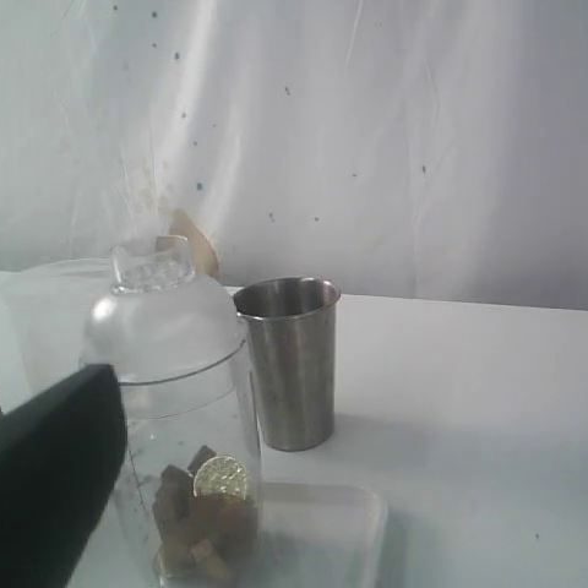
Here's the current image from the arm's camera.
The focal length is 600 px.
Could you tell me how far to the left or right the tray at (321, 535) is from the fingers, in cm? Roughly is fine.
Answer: 3 centimeters left.
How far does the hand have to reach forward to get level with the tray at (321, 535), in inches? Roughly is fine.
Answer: 9 inches.
